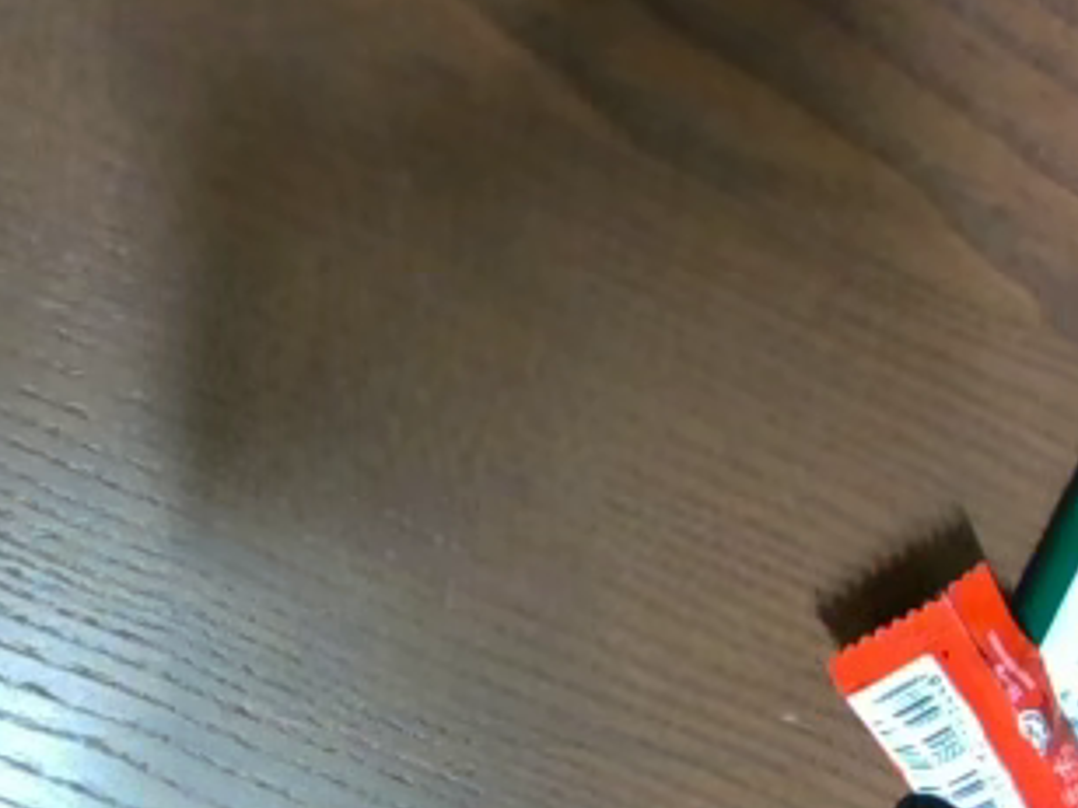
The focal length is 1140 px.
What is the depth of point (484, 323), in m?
0.196
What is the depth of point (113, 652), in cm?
19.8
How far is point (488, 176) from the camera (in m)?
0.194
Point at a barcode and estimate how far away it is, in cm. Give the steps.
Location: (915, 715)
Edges: (906, 781), (980, 729)
Apparent size = √((980 - 906)² + (781 - 729)²) = 90 px
Real size ≈ 1.5 cm
Depth = focal length · real size / apparent size = 1140 · 1.5 / 90 = 19.0 cm
